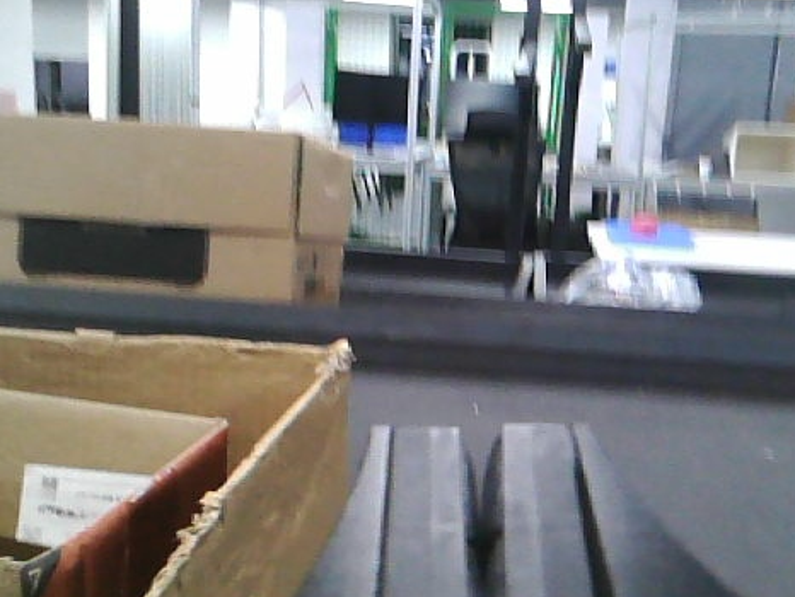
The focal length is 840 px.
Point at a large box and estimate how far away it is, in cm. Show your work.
Pixel: (188, 210)
Endpoints: (136, 287), (148, 126)
Size in the image = √((148 - 136)² + (287 - 126)²) = 161 px
Actual size ≈ 22.1 cm
Distance from the camera = focal length × actual size / size in the image = 840 × 22.1 / 161 = 115.3 cm
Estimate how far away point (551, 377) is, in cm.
111.9
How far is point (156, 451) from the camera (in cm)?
51.8
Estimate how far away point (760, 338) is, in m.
1.10
